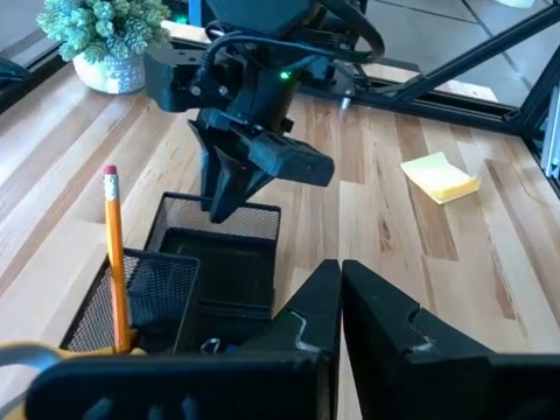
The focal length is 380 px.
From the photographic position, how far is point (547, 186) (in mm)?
521

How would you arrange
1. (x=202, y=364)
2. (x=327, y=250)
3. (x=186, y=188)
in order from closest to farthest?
(x=202, y=364) → (x=327, y=250) → (x=186, y=188)

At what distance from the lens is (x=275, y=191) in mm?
441

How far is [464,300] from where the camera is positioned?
14.13 inches

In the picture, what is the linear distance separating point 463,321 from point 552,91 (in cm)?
44.0

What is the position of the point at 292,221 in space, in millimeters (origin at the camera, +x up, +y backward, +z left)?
(-12, -410, -14)

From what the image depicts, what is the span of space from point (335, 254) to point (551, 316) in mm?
227

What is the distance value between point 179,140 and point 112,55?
0.130 m

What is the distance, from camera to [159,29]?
501 millimetres

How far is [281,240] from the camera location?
388mm

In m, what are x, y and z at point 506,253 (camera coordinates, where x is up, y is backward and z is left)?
(-0.050, -0.410, -0.260)

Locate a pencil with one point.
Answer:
[116,257]

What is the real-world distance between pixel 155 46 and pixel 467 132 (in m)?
0.486

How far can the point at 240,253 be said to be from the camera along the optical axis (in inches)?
14.46

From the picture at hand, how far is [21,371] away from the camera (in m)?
0.279

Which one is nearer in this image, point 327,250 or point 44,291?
point 44,291

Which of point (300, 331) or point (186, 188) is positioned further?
point (186, 188)

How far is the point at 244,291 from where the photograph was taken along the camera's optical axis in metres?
0.338
